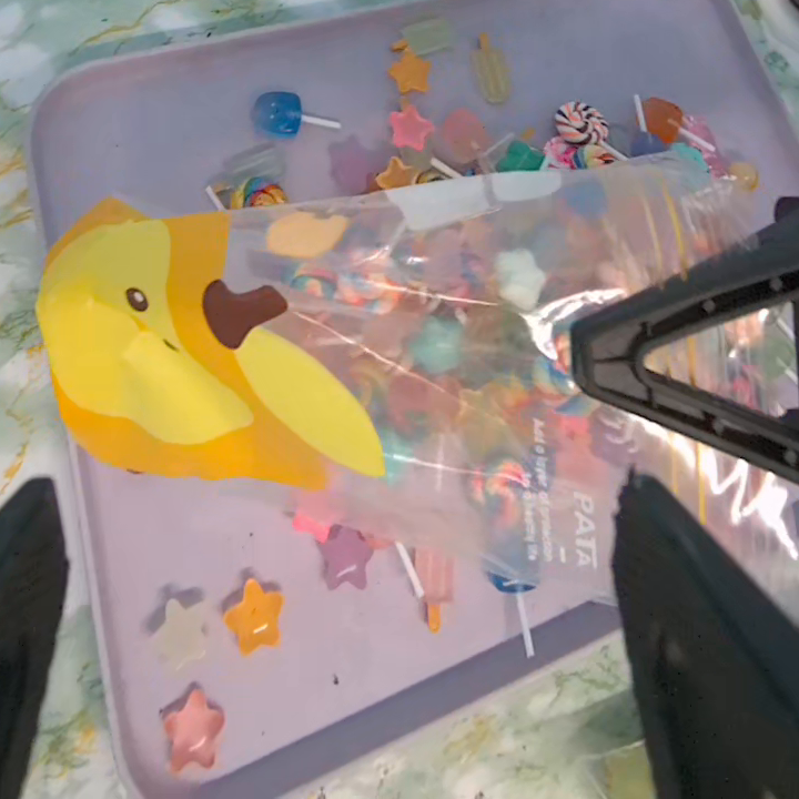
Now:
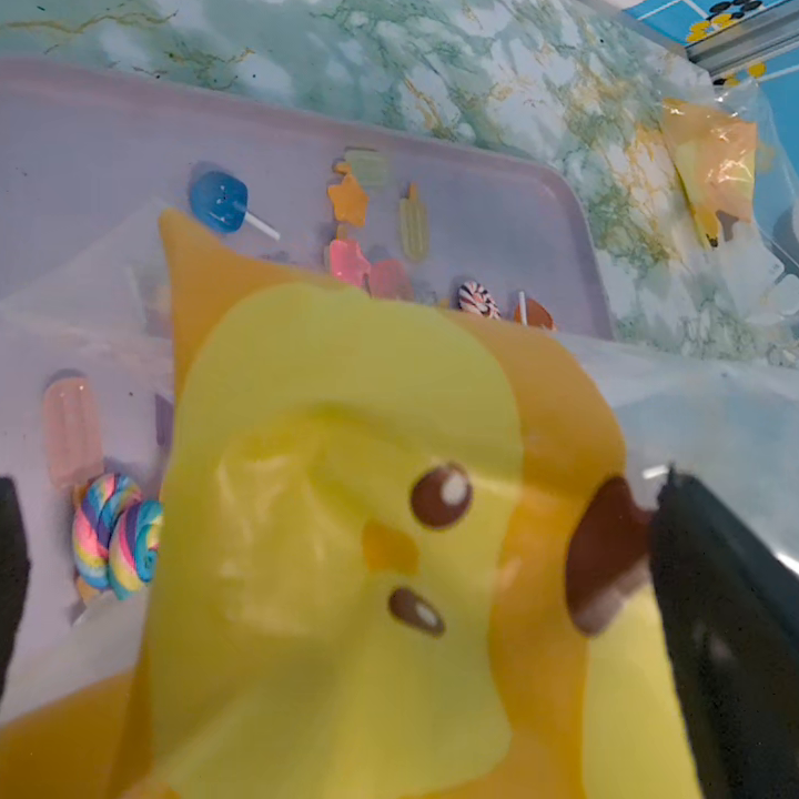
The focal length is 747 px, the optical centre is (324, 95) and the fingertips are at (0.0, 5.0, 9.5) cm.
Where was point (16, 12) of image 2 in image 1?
[86, 31]
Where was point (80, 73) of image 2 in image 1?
[135, 61]
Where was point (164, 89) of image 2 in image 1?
[209, 45]
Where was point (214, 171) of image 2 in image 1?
[267, 92]
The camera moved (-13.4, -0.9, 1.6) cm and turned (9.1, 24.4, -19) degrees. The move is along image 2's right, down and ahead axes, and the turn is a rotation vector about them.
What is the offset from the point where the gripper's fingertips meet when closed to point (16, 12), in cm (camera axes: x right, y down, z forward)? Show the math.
Same point in image 1: (86, 31)
Lens distortion: small
With the camera's turn undone = (86, 31) rotated by (-9.1, -24.4, 19) degrees = (-312, -7)
Disparity in x = -312 - 16 = -328 px
Pixels from centre = -312 - 324 = -636 px
Depth = (focal length · move right - pixels from centre · move ahead) / disparity = (747 · (-13.4) - (-636) · 1.6) / (-328) = (-10009.8 - (-1017.6)) / (-328) = -8992.2 / (-328) = 27.4 cm
Right of the camera ≈ -11.4 cm
Down from the camera ≈ -2.8 cm
Offset = (right, down, depth) - fingertips = (-11.4, -2.8, 27.4) - (0.0, 5.0, 9.5) = (-11.4, -7.8, 17.9) cm
Between the fingers? no
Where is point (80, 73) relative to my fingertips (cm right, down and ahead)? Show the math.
Same point in image 1: (135, 61)
Lens distortion: small
With the camera's turn undone = (135, 61) rotated by (-9.1, -24.4, 19) degrees = (-258, 50)
Disparity in x = -258 - 80 = -338 px
Pixels from centre = -258 - 324 = -582 px
Depth = (focal length · move right - pixels from centre · move ahead) / disparity = (747 · (-13.4) - (-582) · 1.6) / (-338) = (-10009.8 - (-931.2)) / (-338) = -9078.6 / (-338) = 26.9 cm
Right of the camera = (x - centre x) · depth / focal length = (80 - 324) · 26.9 / 747 = -8.8 cm
Down from the camera = (y - centre y) · depth / focal length = (73 - 95) · 26.9 / 747 = -0.8 cm
Offset = (right, down, depth) - fingertips = (-8.8, -0.8, 26.9) - (0.0, 5.0, 9.5) = (-8.8, -5.8, 17.4) cm
Between the fingers? no
